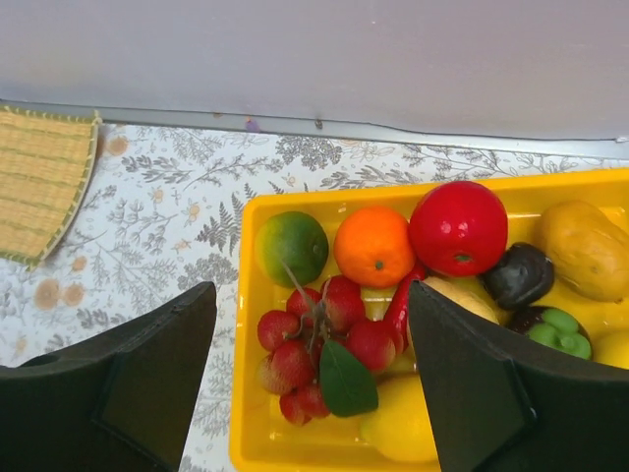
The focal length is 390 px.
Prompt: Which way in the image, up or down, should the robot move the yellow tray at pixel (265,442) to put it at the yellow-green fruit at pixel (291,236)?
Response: Up

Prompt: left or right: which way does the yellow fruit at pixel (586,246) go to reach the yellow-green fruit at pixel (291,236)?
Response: Left

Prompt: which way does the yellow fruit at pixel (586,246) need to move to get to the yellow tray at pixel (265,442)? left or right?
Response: Left

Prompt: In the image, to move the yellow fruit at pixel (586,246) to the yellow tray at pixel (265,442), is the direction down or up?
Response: Down

